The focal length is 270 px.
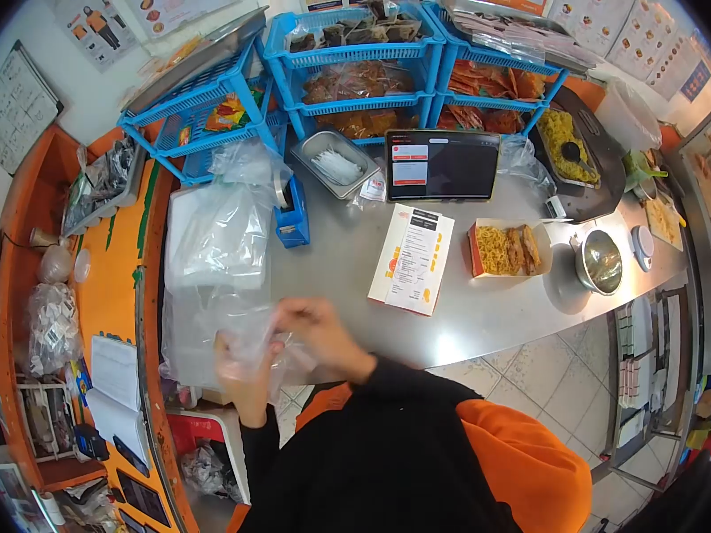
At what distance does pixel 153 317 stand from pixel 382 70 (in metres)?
0.888

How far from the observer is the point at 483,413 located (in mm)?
256

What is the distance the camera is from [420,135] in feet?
1.613

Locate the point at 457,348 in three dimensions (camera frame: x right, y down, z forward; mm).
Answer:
(223, 178, 551)

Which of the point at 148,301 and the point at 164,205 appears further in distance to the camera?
the point at 164,205

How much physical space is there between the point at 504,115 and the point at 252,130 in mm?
642

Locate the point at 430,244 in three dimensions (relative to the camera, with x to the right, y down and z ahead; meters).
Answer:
(0.123, -0.036, 0.439)

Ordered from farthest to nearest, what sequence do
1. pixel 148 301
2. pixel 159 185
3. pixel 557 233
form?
pixel 159 185 → pixel 148 301 → pixel 557 233

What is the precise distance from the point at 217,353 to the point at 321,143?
508mm

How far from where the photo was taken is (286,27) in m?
0.386

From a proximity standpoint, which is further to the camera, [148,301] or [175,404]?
[175,404]

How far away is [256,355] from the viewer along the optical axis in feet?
0.935

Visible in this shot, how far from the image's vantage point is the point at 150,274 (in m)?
0.631

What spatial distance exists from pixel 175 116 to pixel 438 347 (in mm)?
847

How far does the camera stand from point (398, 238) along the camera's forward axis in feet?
1.462

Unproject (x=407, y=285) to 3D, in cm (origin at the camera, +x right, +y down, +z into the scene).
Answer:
(8.3, 3.0, 42.8)

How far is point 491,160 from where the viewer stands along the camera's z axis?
0.522 metres

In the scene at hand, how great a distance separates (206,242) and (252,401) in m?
0.387

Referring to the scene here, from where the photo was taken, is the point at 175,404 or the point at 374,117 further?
the point at 175,404

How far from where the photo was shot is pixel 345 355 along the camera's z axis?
0.983ft

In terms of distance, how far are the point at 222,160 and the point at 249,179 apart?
0.374ft

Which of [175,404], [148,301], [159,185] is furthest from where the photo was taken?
[175,404]

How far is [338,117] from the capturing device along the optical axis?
61.9 cm
